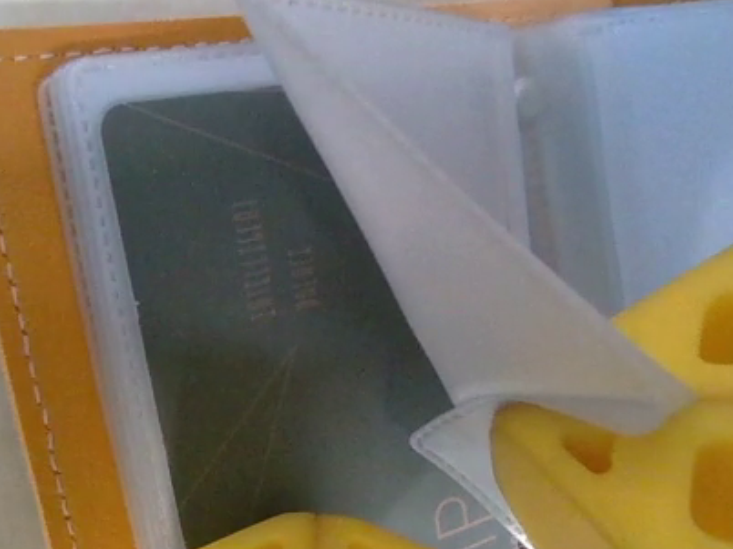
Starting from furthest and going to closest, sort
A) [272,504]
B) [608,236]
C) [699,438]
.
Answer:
[608,236] → [272,504] → [699,438]

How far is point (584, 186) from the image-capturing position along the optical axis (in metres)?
0.112

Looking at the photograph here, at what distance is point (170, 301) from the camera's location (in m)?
0.084

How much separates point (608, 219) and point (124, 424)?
7.6 cm

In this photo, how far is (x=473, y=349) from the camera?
8.2 cm

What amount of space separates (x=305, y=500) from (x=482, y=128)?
0.189 feet

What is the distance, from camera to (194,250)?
85mm

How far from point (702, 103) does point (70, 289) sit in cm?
10.2

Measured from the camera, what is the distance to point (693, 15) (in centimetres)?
12.1

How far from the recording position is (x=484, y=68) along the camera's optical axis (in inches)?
4.15

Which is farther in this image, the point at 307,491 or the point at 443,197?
the point at 307,491

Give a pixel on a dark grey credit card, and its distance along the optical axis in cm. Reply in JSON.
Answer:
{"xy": [230, 321], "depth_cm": 8.7}

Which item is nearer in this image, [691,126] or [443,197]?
[443,197]

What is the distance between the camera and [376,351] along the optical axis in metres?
0.097

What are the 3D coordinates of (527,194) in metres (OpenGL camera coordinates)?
(0.024, 0.012, -0.112)

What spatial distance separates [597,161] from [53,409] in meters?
0.084

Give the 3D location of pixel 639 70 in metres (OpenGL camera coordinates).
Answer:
(0.042, 0.031, -0.114)

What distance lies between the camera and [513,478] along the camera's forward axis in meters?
0.084
